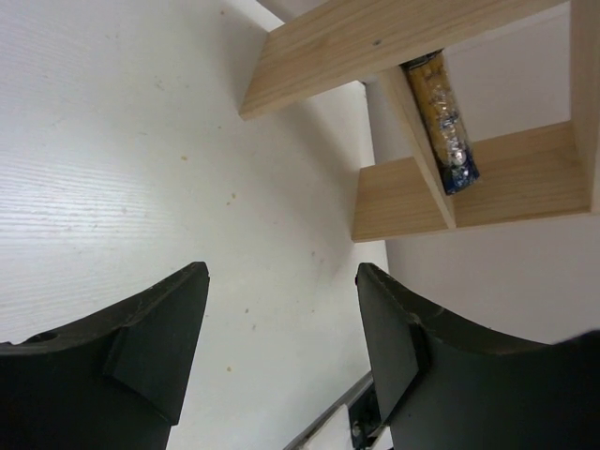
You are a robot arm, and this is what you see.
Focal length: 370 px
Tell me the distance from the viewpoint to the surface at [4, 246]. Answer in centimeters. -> roughly 27.0 centimetres
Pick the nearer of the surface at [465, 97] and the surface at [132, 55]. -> the surface at [132, 55]
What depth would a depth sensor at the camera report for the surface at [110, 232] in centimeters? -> roughly 34.0 centimetres
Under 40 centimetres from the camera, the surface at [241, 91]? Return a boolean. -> false
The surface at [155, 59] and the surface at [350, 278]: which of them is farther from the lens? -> the surface at [350, 278]
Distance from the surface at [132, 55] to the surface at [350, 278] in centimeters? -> roughly 54.6 centimetres
